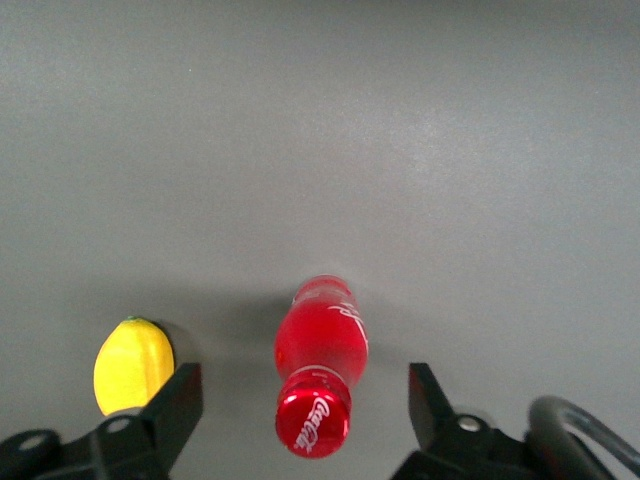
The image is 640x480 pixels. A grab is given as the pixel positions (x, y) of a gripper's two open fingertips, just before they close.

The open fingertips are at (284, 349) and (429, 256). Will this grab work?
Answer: No

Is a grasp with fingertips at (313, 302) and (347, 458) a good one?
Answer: Yes

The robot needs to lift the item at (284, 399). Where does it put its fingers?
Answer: [[256, 379], [374, 388]]

